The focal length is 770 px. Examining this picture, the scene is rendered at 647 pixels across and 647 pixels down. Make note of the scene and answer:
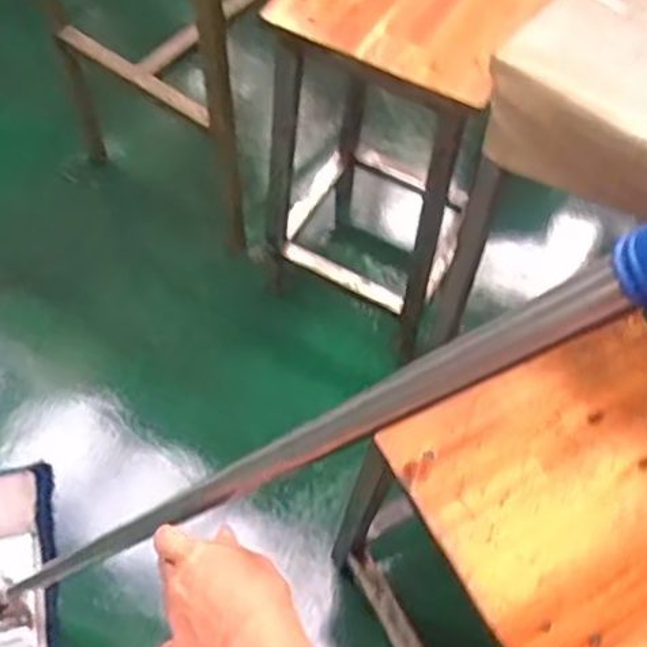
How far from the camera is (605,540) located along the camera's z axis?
64.2 cm

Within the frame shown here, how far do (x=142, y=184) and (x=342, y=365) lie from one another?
2.008 feet

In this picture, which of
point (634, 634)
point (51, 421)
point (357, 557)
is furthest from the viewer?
point (51, 421)

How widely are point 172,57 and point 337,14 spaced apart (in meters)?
0.424

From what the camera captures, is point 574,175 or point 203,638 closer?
point 203,638

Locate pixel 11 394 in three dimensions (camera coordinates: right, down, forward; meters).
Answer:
(-0.539, 0.121, 1.374)

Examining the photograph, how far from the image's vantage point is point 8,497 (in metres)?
1.259

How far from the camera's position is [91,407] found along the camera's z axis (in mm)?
1368

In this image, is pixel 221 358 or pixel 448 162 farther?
pixel 221 358

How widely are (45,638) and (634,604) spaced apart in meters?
0.873

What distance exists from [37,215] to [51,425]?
1.792 ft

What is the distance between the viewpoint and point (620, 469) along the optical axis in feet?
2.203

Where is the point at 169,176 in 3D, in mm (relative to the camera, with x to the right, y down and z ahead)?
(-319, -308, 1617)

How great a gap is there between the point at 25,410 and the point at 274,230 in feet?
1.743

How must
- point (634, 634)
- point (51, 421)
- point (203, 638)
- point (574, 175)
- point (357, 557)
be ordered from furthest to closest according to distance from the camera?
point (51, 421) > point (357, 557) > point (574, 175) > point (634, 634) > point (203, 638)

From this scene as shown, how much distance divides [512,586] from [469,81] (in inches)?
22.22

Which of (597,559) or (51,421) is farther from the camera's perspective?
(51,421)

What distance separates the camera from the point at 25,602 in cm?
117.0

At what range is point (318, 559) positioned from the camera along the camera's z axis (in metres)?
1.276

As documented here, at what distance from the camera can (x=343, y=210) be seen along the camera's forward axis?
1579 mm

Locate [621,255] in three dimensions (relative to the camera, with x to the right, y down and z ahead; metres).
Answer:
(0.097, -0.022, 0.246)

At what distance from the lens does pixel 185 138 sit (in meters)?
1.558

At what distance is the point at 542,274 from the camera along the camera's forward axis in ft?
5.835
